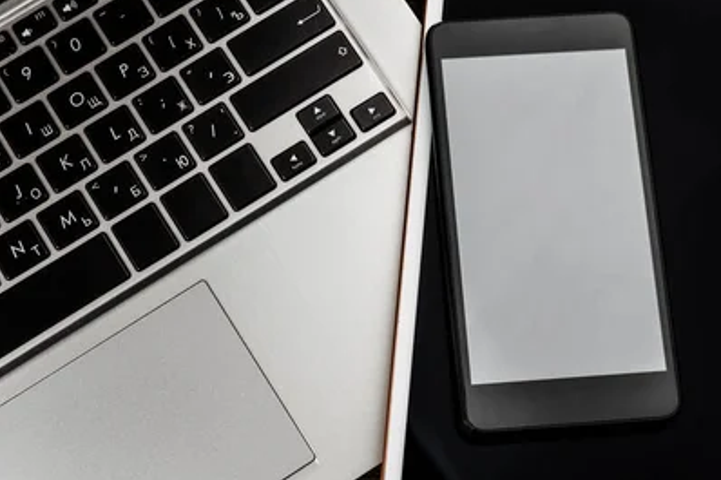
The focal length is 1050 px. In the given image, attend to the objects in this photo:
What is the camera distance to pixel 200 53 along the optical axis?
0.47 m

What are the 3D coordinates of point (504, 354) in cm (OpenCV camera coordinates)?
(6, 5, 46)

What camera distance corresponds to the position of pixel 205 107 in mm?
460

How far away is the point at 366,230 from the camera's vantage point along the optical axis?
0.47 m

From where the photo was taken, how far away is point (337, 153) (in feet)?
1.51

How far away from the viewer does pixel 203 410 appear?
17.7 inches

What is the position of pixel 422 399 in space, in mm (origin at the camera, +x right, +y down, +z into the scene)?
(27, 69, 457)

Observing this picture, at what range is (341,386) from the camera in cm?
45

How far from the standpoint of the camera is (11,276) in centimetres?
45

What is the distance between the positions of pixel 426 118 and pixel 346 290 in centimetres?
9

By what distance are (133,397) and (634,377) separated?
0.71 feet

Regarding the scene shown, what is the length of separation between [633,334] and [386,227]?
0.12 m

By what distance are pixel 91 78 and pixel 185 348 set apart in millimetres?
124

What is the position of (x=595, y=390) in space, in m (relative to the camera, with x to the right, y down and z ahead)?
(0.10, 0.07, 0.45)

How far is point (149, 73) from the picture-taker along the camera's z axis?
18.3 inches

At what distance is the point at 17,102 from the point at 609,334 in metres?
0.28

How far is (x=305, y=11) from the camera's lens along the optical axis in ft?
1.53

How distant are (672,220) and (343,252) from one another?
0.15 meters
